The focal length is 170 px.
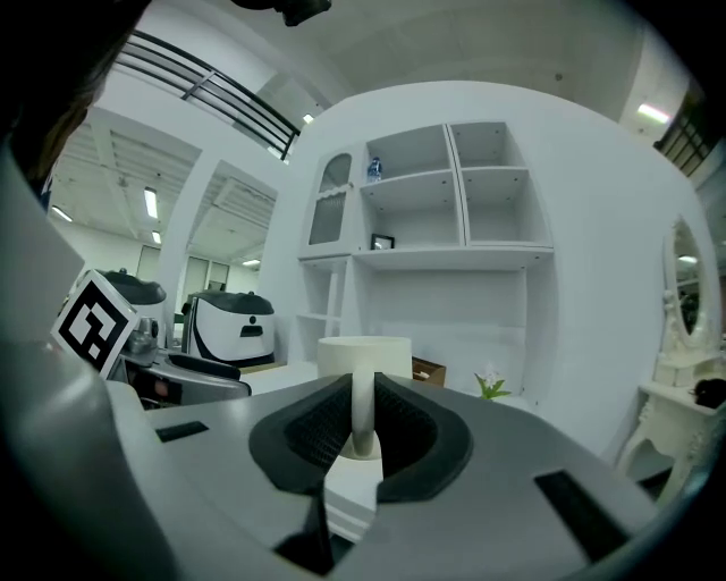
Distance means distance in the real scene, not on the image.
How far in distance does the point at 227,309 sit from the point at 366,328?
0.813 meters

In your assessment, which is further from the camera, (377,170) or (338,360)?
(377,170)

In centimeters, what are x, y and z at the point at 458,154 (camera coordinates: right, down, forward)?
(48.4, -69.1, 68.3)

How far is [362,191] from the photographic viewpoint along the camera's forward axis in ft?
2.326

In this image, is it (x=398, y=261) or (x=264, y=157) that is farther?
(x=264, y=157)

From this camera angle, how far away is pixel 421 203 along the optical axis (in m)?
0.749

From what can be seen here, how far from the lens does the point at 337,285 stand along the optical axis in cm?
97.4

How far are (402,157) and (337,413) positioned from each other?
1068 millimetres

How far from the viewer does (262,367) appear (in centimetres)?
82.5

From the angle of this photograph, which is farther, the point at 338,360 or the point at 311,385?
the point at 338,360

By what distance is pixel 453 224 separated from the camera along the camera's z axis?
28.40 inches

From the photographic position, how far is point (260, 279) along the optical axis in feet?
5.175

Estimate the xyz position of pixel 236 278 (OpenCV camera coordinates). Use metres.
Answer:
(-4.416, -0.358, 5.099)

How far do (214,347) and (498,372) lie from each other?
4.636 ft

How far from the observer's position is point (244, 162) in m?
1.333

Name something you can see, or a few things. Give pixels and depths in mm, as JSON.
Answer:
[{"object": "handle", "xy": [361, 410], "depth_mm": 97}]

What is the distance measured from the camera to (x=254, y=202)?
204.8 cm

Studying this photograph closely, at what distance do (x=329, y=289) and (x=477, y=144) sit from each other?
1082 millimetres
